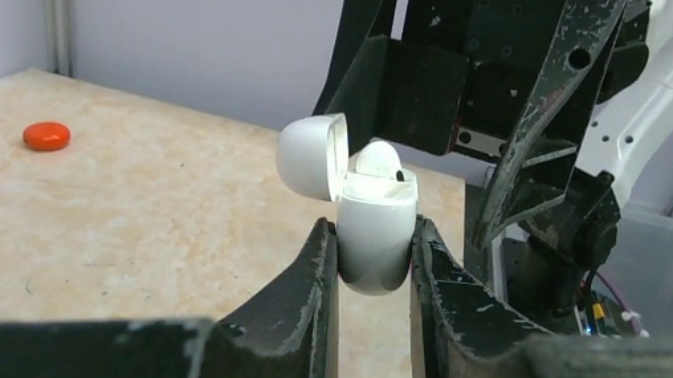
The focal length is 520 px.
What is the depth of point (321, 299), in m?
0.090
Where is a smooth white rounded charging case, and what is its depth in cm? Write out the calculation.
Pixel: (375, 222)
Edges: (311, 117), (406, 272)
Apparent size = √((406 − 311)² + (272 − 117)²) = 182 px
True size ≈ 4.6 cm
Distance = focal length × true size / apparent size = 520 × 4.6 / 182 = 13.1 cm
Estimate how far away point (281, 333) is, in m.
0.070
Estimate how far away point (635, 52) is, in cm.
33.2
